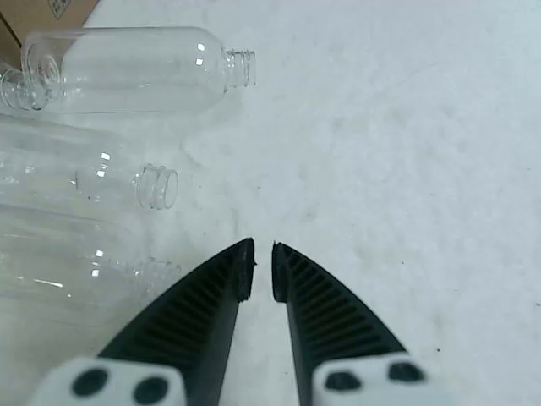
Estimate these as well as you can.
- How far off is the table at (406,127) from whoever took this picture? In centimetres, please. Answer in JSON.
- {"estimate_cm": 22.0}
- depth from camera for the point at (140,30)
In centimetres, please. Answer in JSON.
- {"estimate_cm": 23.8}
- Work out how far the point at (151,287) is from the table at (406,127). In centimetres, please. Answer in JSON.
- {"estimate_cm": 16.1}
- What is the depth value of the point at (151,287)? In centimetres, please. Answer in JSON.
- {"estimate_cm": 16.9}
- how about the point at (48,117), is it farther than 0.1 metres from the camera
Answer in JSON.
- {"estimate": true}
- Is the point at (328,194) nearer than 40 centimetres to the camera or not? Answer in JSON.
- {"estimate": true}
